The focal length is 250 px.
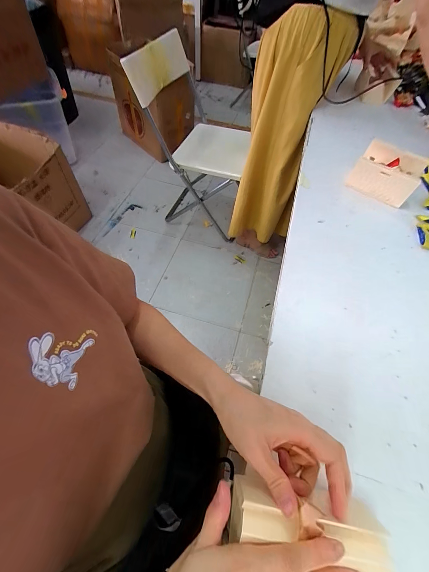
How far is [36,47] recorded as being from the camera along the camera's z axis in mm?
1350

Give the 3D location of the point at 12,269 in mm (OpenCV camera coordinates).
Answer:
(-162, -14, 203)

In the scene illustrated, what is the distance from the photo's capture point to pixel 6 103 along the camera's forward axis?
43.48 inches

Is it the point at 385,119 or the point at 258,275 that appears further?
the point at 258,275

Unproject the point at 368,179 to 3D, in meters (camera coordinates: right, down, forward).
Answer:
(0.336, -0.231, 0.551)

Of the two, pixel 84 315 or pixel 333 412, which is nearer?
pixel 84 315

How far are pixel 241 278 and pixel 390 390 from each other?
0.971 meters

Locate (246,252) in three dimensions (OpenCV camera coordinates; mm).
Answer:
(174, -184, 1375)

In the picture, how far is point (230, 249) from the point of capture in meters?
1.383

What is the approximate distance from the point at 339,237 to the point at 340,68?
2.211 feet

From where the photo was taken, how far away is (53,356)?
0.727 ft

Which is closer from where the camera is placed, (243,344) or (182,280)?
(243,344)

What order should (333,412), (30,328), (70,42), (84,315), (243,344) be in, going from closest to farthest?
1. (30,328)
2. (84,315)
3. (333,412)
4. (243,344)
5. (70,42)

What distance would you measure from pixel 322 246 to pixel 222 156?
102.4 centimetres

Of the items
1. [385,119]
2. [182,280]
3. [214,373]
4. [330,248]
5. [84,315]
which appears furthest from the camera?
[182,280]

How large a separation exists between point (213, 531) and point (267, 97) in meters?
1.108

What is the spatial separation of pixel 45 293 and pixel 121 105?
1876mm

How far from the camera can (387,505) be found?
11.01 inches

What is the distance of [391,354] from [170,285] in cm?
103.5

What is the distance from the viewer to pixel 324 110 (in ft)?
2.411

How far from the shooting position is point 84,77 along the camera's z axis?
1993 mm

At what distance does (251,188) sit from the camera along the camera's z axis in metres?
1.250

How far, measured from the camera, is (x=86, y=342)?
252 millimetres
